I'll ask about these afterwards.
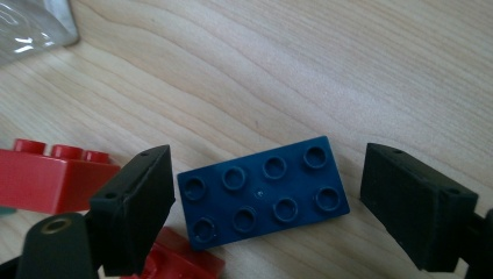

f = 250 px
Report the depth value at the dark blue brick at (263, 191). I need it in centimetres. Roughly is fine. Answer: 10
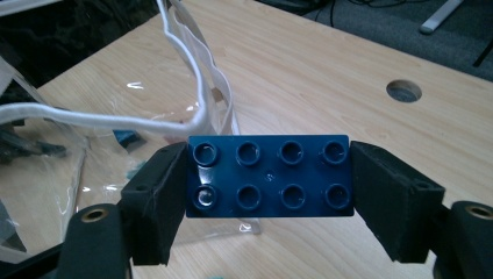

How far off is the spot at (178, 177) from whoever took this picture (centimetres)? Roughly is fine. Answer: 8
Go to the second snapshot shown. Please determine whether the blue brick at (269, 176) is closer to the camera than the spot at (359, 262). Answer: Yes
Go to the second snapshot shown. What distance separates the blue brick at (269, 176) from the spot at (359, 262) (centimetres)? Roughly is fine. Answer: 24
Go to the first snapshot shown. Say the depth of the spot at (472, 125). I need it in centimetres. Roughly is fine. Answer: 11
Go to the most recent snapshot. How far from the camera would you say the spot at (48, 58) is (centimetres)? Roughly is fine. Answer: 115
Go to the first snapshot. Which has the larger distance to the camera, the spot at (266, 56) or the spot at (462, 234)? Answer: spot at (266, 56)
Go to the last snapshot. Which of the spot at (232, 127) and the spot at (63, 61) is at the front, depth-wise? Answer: spot at (232, 127)
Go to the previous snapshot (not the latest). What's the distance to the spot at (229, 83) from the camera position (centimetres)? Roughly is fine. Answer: 12
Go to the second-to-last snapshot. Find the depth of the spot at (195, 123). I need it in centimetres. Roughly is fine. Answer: 12
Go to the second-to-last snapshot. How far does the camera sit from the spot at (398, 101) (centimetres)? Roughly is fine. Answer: 11
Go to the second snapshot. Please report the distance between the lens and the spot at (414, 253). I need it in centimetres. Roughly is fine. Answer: 7
